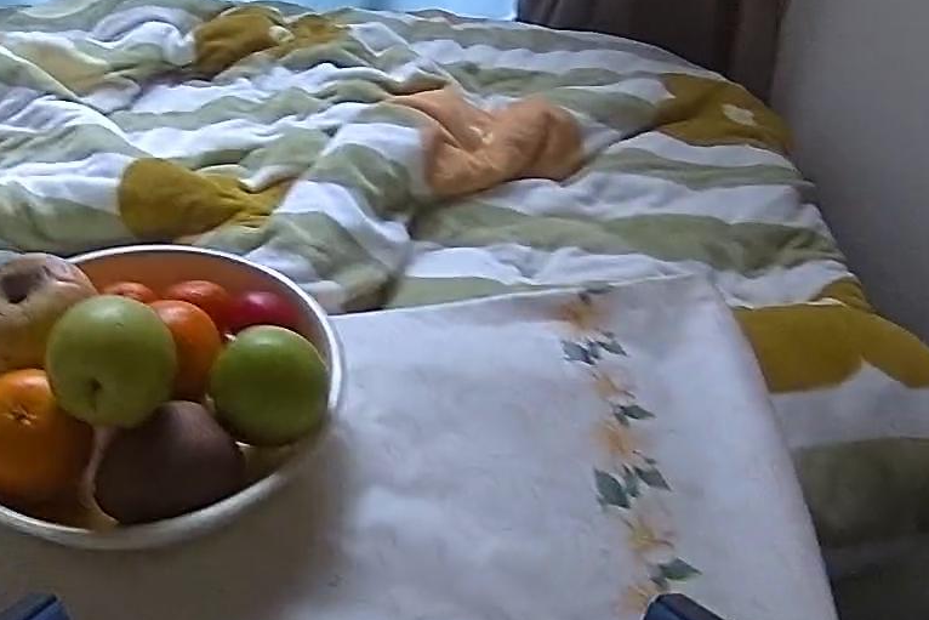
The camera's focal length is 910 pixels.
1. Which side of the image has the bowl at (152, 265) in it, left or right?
left
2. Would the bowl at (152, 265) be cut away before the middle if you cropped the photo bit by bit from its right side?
no
